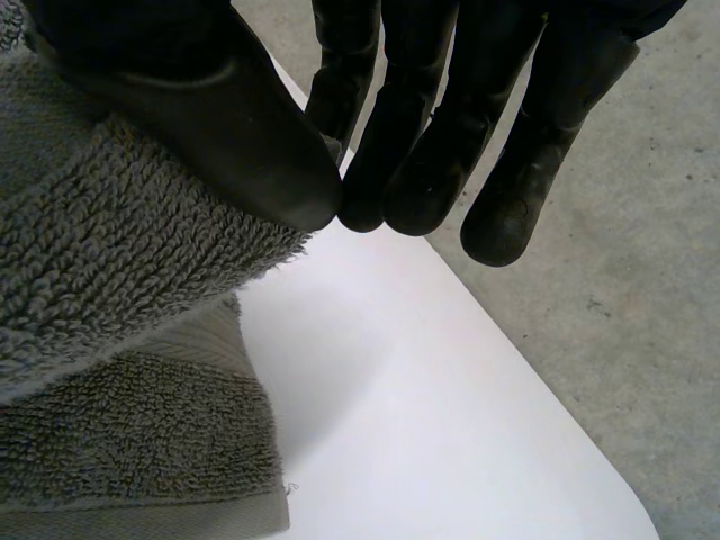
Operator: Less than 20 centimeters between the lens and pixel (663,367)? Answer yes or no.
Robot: No.
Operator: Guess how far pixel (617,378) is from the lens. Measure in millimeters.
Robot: 515 millimeters.
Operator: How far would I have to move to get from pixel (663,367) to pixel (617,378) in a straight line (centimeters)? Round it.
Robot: 5 centimeters.
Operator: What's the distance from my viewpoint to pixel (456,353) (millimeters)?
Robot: 421 millimeters.
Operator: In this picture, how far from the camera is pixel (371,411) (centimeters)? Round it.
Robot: 28 centimeters.
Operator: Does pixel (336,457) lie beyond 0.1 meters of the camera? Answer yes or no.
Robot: Yes.
